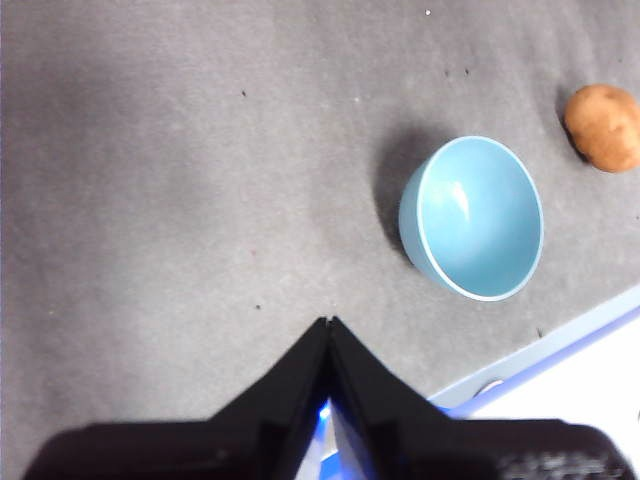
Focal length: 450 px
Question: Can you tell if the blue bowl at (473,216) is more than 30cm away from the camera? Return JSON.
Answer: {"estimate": true}

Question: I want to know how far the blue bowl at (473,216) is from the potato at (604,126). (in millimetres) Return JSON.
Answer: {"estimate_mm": 173}

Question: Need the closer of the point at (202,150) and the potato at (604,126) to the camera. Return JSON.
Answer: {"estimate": "point at (202,150)"}

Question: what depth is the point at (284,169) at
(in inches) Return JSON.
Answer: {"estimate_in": 12.8}

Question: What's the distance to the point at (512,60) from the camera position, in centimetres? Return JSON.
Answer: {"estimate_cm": 44.3}

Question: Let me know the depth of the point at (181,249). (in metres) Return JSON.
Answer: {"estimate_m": 0.287}

